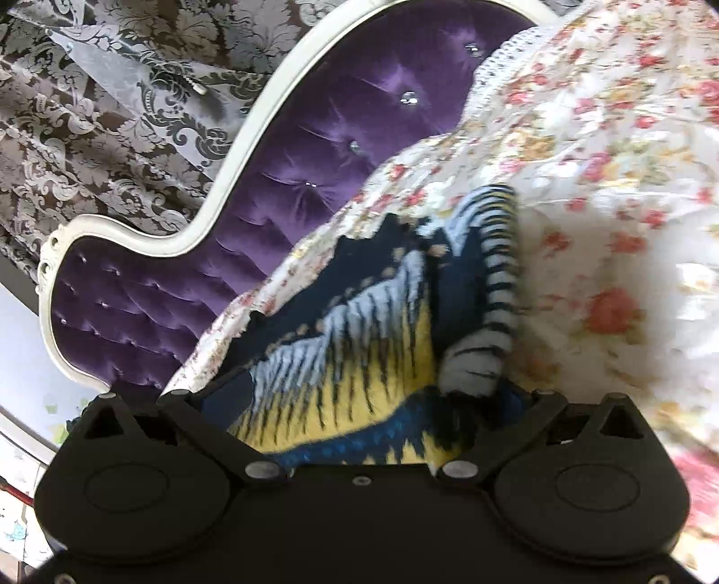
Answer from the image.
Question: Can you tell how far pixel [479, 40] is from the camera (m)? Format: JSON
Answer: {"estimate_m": 0.270}

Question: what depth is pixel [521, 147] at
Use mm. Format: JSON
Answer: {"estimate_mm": 194}

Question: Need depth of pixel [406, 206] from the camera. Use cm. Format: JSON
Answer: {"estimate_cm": 27.8}

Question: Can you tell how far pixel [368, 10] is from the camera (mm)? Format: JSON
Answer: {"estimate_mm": 282}

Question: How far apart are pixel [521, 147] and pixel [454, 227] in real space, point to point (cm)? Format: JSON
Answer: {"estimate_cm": 8.6}

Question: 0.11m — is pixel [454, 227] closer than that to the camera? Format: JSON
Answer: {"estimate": false}

